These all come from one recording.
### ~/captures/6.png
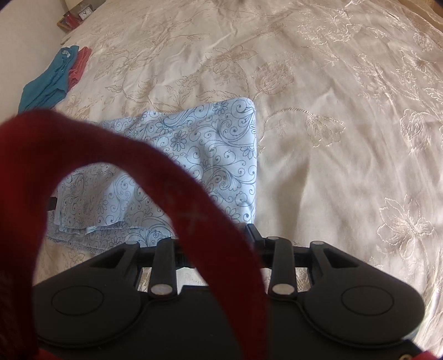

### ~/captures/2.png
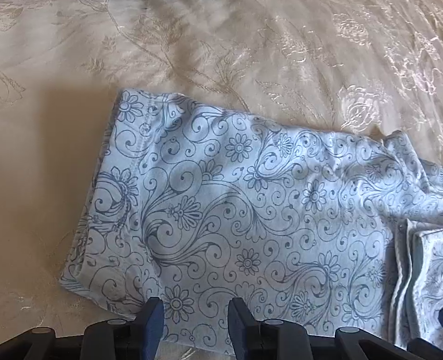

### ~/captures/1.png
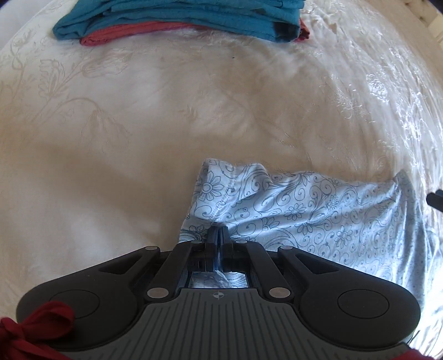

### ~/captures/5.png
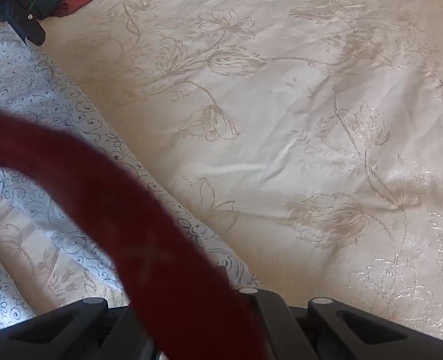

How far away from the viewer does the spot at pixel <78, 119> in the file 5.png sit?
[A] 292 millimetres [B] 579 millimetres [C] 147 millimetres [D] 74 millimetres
[A]

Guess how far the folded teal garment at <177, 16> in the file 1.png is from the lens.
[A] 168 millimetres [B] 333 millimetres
[A]

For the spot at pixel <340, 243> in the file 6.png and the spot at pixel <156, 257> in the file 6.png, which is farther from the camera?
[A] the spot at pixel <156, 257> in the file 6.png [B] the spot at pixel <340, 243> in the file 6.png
[B]

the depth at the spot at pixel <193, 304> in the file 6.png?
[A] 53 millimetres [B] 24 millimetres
[A]

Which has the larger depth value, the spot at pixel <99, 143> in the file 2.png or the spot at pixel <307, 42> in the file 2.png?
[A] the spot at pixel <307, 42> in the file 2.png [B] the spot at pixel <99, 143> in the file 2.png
[A]

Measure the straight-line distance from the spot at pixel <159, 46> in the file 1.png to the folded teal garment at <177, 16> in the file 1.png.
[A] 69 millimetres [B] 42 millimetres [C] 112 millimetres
[B]

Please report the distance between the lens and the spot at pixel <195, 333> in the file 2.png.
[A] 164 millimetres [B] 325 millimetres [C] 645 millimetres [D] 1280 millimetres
[A]

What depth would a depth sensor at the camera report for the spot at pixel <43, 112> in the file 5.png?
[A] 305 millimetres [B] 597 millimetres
[A]

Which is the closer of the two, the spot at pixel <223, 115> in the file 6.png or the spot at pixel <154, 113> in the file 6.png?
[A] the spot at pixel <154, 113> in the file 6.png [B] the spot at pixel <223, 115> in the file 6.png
[B]

